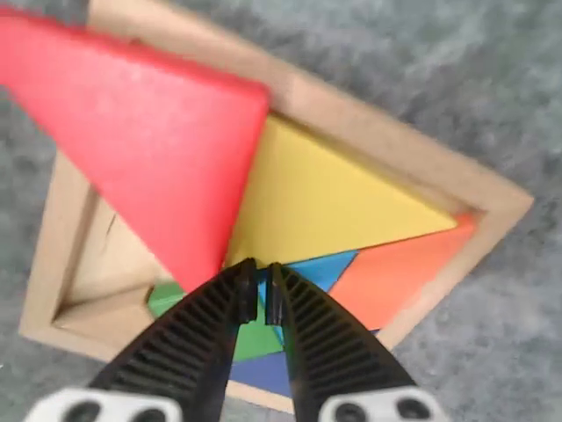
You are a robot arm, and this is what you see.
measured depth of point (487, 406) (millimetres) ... 176
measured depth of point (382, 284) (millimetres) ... 126
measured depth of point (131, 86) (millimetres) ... 85
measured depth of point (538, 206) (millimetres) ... 122
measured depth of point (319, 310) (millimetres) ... 102
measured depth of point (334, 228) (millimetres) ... 114
